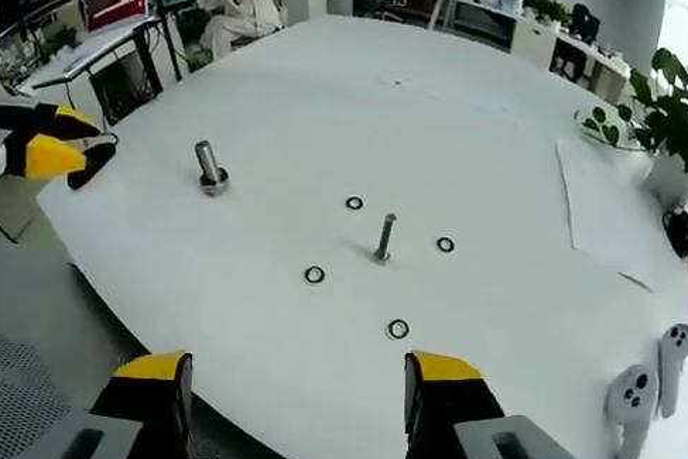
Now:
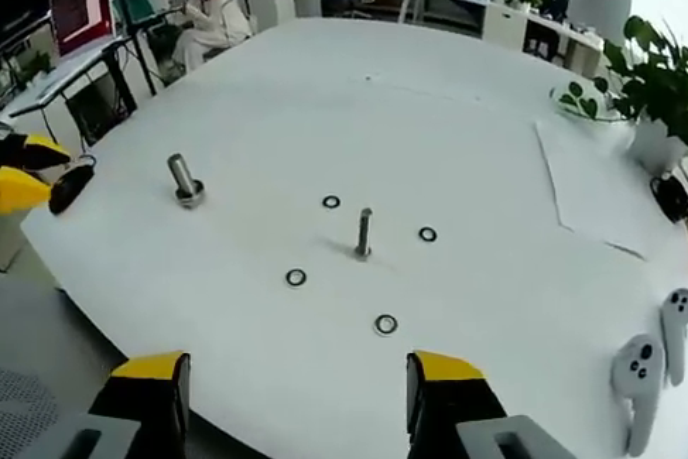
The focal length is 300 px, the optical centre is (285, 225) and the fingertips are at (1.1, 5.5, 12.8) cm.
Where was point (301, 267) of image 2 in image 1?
[320, 265]
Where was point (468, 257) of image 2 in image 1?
[483, 270]
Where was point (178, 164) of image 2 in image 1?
[205, 151]
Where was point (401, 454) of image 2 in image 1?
[400, 455]
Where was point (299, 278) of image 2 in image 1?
[317, 276]
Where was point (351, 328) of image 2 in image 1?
[364, 331]
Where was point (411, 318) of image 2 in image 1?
[423, 324]
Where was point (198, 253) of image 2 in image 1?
[218, 241]
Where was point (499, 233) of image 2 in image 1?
[514, 249]
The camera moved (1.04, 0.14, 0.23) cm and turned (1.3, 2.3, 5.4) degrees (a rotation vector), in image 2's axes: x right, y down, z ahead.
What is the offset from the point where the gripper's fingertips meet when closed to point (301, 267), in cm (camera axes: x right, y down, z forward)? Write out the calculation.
Same point in image 1: (320, 265)
Lens distortion: small
With the camera's turn undone = (320, 265) rotated by (-1.3, -2.3, -5.4) degrees = (312, 269)
Disparity in x = 312 − 301 = 11 px
Pixels from centre = 312 − 285 = 27 px
Depth = (focal length × move right − pixels from centre × move ahead) ÷ disparity = (300 × 1.04 − 27 × 0.23) ÷ 11 = (312 − 6.21) ÷ 11 = 305.79 ÷ 11 = 27.8 cm
Right of the camera = (x − centre x) × depth ÷ focal length = (301 − 285) × 27.8 ÷ 300 = 1.5 cm
Down from the camera = (y − centre y) × depth ÷ focal length = (267 − 225) × 27.8 ÷ 300 = 3.9 cm
From the fingertips = (right, down, depth) − fingertips = (1.5, 3.9, 27.8) − (1.1, 5.5, 12.8) = (0.4, -1.6, 15.0) cm
If I closed now, would that point be between the fingertips? no
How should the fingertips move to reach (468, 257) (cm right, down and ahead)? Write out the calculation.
Same point in image 1: (483, 270)
Lens distortion: too large to triangulate
Estimated depth ≈ 25.3 cm
Right of the camera ≈ 17.9 cm
Down from the camera ≈ 3.1 cm
From the fingertips = (right, down, depth) − fingertips = (17.9, 3.1, 25.3) − (1.1, 5.5, 12.8) = (16.8, -2.4, 12.5) cm
If I closed now, would that point be between the fingertips? no
